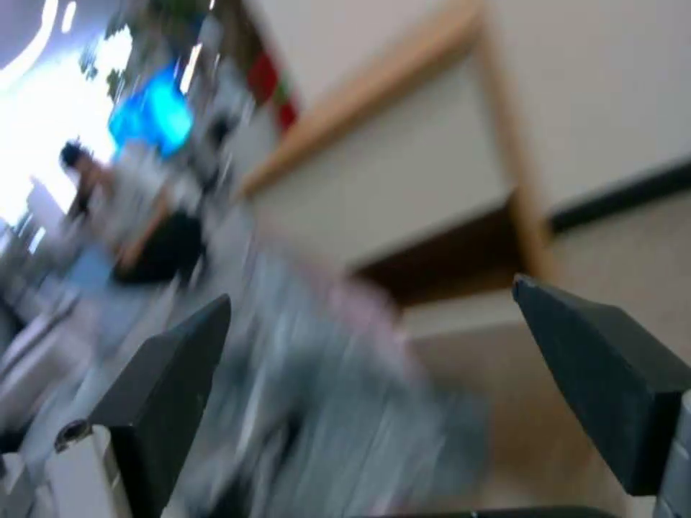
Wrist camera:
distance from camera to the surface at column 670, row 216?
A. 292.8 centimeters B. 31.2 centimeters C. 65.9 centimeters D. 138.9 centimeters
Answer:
C. 65.9 centimeters
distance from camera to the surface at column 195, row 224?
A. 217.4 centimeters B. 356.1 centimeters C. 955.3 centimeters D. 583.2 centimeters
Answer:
A. 217.4 centimeters
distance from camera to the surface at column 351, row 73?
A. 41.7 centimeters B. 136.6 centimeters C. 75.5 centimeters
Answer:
C. 75.5 centimeters
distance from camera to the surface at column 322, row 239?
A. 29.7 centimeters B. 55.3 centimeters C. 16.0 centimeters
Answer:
B. 55.3 centimeters
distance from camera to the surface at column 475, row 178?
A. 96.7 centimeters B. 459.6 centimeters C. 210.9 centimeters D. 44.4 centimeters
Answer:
D. 44.4 centimeters
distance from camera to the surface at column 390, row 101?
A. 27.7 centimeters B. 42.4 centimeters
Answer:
B. 42.4 centimeters
